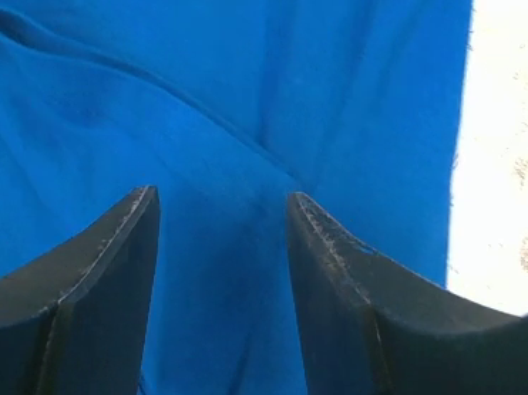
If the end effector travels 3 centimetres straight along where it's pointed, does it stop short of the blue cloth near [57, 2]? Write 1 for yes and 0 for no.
1

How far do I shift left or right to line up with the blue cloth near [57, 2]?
5.4 centimetres to the left, roughly.

